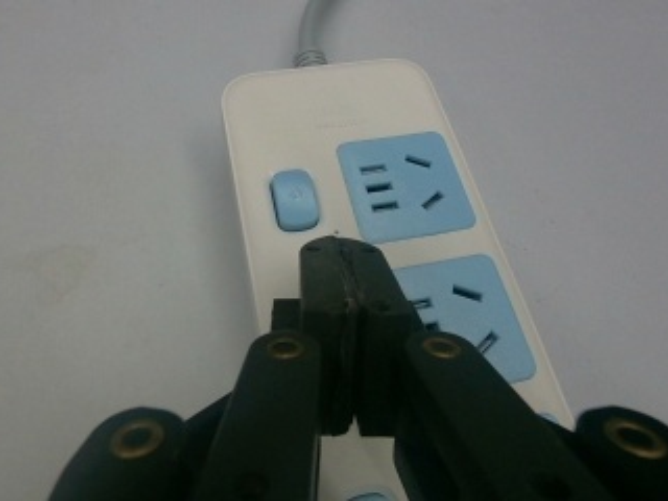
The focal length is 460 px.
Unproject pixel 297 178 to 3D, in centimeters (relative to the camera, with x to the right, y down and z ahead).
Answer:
(-1.0, -2.0, 12.7)

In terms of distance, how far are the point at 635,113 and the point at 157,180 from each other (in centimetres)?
19.1

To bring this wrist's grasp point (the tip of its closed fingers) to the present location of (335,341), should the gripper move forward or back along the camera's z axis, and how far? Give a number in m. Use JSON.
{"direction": "back", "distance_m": 0.036}

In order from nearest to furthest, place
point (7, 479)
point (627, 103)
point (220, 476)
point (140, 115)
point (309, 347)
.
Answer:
1. point (220, 476)
2. point (309, 347)
3. point (7, 479)
4. point (140, 115)
5. point (627, 103)

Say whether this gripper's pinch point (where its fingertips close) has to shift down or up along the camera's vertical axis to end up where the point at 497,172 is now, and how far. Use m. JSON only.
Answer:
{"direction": "up", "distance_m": 0.036}

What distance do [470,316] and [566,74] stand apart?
138 mm

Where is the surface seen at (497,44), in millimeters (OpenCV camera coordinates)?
(71, -89, 202)

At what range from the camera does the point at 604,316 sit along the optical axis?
6.12 inches

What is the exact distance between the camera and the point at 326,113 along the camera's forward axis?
0.456 ft

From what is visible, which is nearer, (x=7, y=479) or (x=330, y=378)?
(x=330, y=378)

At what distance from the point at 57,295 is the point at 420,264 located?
11.0cm

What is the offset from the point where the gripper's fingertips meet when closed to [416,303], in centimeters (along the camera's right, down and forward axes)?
(2.1, 0.7, 0.5)

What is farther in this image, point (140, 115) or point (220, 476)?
point (140, 115)

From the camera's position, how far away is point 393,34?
0.198 meters

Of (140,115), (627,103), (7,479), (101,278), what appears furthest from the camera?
(627,103)

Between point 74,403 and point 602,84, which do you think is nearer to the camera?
point 74,403

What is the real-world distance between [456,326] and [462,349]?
4.7 cm

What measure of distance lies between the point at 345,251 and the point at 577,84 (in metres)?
0.160

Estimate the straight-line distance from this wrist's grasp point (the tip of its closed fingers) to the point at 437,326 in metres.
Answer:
0.029

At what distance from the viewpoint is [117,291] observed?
0.138m

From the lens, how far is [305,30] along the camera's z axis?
0.180 meters

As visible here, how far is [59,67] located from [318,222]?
13.1 cm

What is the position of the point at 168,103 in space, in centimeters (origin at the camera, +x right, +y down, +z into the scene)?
(-6.4, -5.7, 17.0)

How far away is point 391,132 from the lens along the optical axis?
0.456 ft

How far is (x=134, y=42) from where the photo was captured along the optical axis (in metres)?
0.180

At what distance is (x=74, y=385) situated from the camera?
0.125m

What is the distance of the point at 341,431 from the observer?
0.080m
